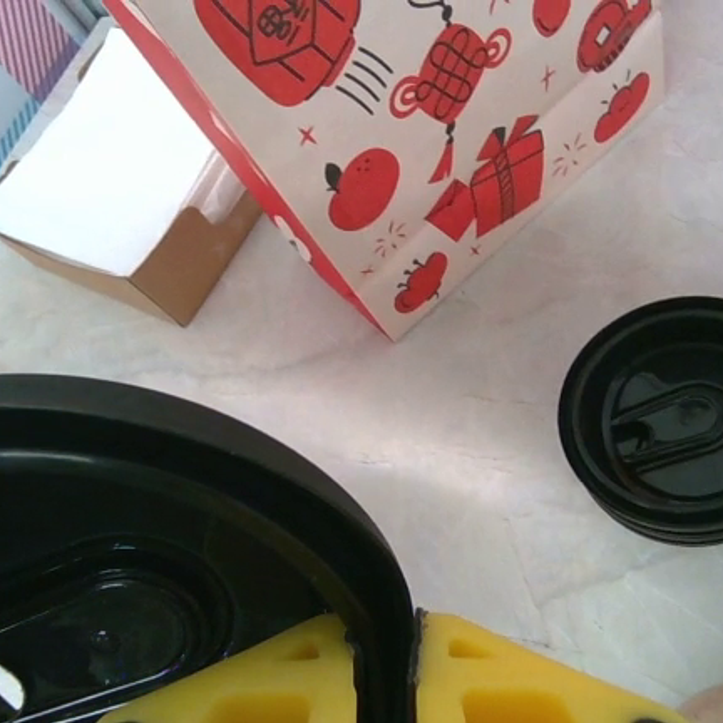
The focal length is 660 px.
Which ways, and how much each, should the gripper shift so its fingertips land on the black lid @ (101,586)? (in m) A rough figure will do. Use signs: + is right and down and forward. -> [-0.04, 0.00, 0.01]
